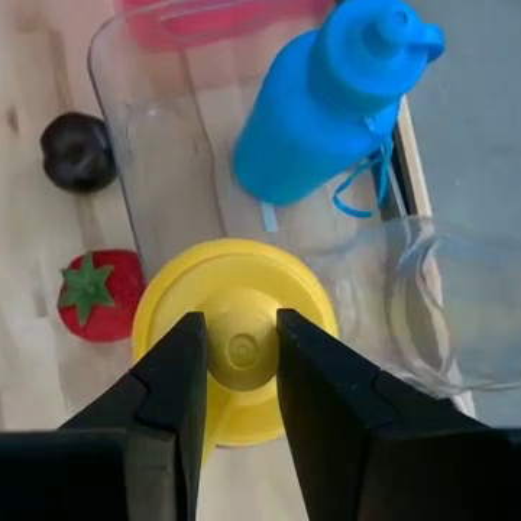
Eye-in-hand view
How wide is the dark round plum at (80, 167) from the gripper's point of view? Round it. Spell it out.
Two inches.
